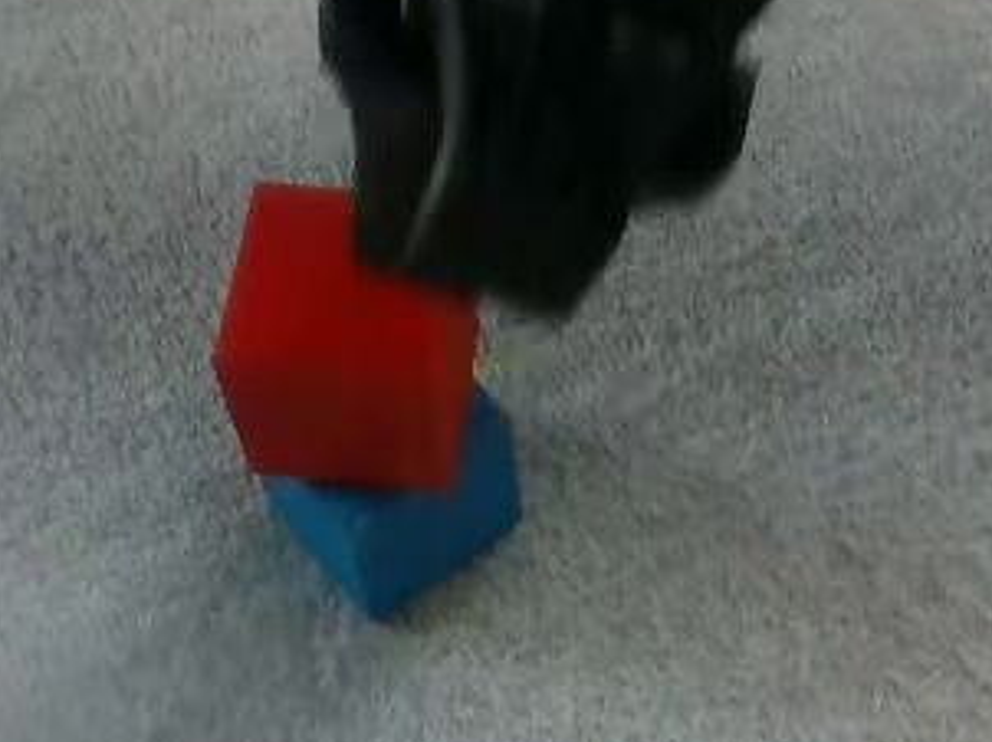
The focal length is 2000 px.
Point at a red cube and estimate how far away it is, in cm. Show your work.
Position in the image: (343, 359)
Opposite edges: (221, 323), (472, 352)
Apparent size = sqrt((472 - 221)^2 + (352 - 323)^2) = 253 px
Real size ≈ 4.1 cm
Depth = focal length * real size / apparent size = 2000 * 4.1 / 253 = 32.4 cm
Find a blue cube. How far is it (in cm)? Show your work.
Position in the image: (389, 546)
Opposite edges: (312, 553), (515, 470)
Apparent size = sqrt((515 - 312)^2 + (553 - 470)^2) = 219 px
Real size ≈ 4.0 cm
Depth = focal length * real size / apparent size = 2000 * 4.0 / 219 = 36.5 cm
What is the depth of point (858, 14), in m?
0.43
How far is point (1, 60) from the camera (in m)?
0.42
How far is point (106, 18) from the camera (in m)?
0.42
